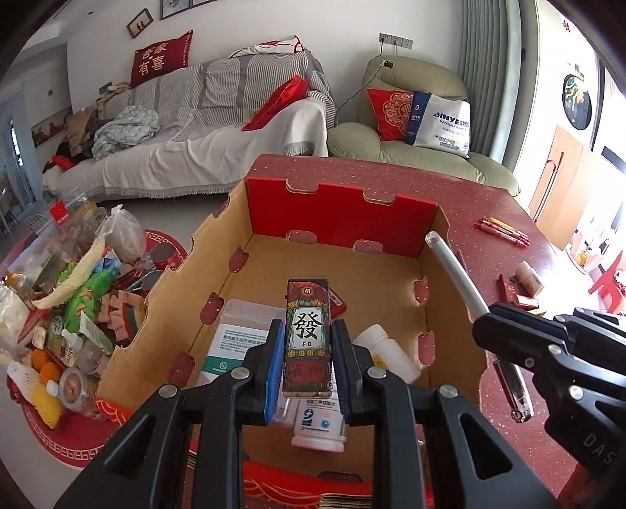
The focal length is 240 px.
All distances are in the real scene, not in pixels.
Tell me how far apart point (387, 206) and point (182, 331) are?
25.5cm

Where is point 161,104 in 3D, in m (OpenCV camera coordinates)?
(-1.122, -1.261, 1.286)

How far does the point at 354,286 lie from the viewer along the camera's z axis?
0.27 meters

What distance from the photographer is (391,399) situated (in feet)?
0.21

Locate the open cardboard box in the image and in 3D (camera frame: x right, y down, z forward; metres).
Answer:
(391, 282), at (0.103, 0.018, 0.278)

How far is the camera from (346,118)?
1383 mm

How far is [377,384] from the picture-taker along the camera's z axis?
7.1 cm

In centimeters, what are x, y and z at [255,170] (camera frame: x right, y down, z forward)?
(-11.7, -22.1, 50.7)

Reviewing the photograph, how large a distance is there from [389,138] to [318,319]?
129.5 centimetres

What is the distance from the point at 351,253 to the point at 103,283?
0.52 m

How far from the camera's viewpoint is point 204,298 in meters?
0.23

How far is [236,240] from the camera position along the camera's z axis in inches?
11.35

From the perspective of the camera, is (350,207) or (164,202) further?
(164,202)

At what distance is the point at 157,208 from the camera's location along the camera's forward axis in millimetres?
1235

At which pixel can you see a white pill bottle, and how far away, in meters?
(385, 352), 0.180 meters

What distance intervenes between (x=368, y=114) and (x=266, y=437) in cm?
151.2

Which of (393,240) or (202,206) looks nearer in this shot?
(393,240)

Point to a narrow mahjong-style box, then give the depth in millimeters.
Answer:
[308,337], 116 millimeters

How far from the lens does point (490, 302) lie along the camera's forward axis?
25.4 cm

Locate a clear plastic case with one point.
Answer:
(239,337)

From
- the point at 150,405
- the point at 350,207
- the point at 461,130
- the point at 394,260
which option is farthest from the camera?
the point at 461,130
